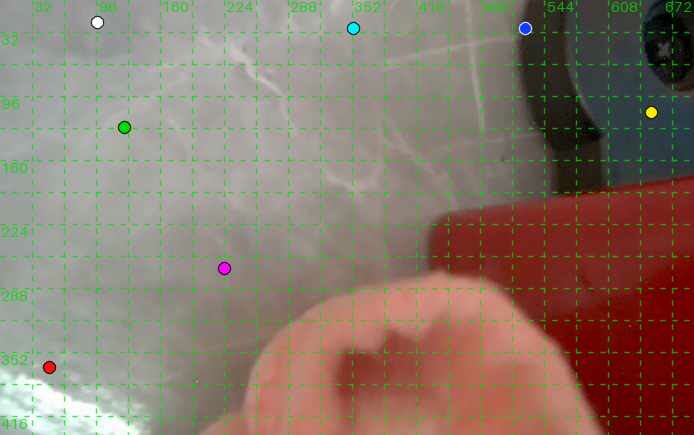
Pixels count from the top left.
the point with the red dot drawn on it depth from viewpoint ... 11.4 cm
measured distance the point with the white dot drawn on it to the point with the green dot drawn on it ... 1.9 cm
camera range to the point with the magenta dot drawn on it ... 12.0 cm
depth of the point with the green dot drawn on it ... 11.8 cm
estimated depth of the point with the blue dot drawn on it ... 13.2 cm
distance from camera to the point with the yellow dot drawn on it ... 11.8 cm
